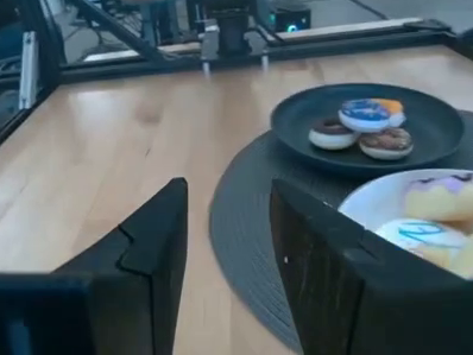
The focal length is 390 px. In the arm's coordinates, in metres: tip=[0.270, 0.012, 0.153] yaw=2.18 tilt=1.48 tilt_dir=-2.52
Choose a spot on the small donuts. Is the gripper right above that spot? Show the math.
Small donuts: pixel (372, 128)
Spot straight below the gripper: below the image
Offset right in the image ≈ 0.150 m
Offset up in the image ≈ 0.256 m
Image right, in the arm's axes = (cos(yaw), sin(yaw)) = (cos(2.18), sin(2.18)) = (-0.572, 0.820)
Image up, in the arm's axes = (-sin(yaw), cos(yaw)) = (-0.820, -0.572)
Move = offset right · image right + offset up · image up = 0.150 · (-0.572, 0.820) + 0.256 · (-0.820, -0.572) = (-0.296, -0.023) m
New position = tip + move = (0.270, 0.012) + (-0.296, -0.023) = (-0.026, -0.011) m
Length of the move = √((-0.296)² + (-0.023)²) = 0.297 m
Lined up (within 0.02 m)? 0.297 ≥ 0.02, so no
